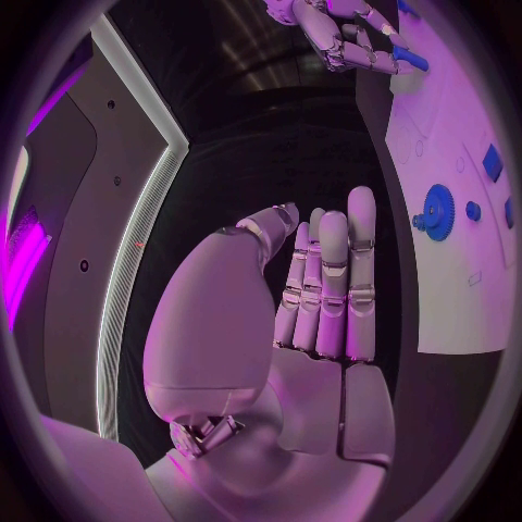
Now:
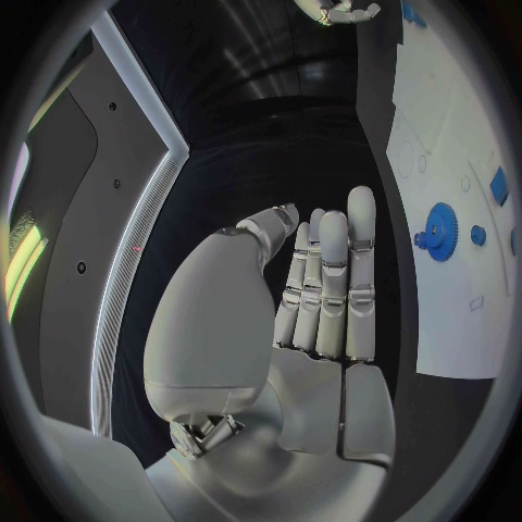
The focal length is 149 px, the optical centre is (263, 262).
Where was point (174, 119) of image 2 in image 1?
[173, 114]
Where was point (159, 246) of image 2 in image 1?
[161, 241]
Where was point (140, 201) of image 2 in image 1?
[141, 197]
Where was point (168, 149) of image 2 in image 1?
[167, 144]
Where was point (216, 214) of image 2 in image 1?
[218, 206]
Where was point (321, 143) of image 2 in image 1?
[321, 133]
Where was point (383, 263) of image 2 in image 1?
[384, 251]
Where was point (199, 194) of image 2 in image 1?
[200, 187]
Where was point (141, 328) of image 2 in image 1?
[146, 323]
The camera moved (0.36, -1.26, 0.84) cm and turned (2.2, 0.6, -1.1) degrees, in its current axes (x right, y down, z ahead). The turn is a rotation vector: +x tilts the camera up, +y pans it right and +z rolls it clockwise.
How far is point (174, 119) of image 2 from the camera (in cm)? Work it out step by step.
In image 1: (173, 114)
Lens distortion: too large to triangulate
Depth: about 125.7 cm
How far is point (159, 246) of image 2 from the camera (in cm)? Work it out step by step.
In image 1: (161, 241)
Lens distortion: too large to triangulate
Depth: about 107.5 cm
